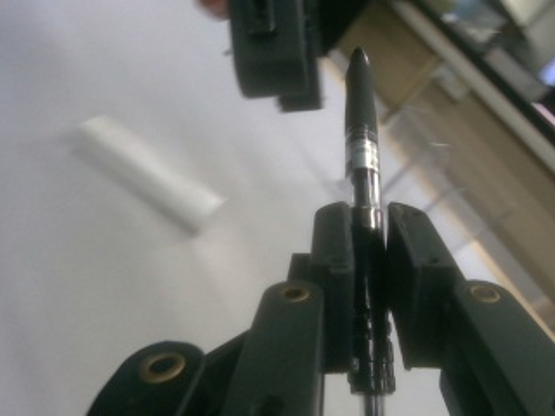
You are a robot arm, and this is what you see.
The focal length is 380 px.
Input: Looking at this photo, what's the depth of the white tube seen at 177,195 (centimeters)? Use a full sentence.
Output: The white tube seen at 177,195 has a depth from the camera of 22 cm.
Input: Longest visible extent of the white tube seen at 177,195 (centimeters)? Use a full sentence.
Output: The longest measurement of the white tube seen at 177,195 is around 9 cm.
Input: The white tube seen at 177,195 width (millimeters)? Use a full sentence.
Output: To fit around the white tube seen at 177,195, the fingers should spread 26 mm.
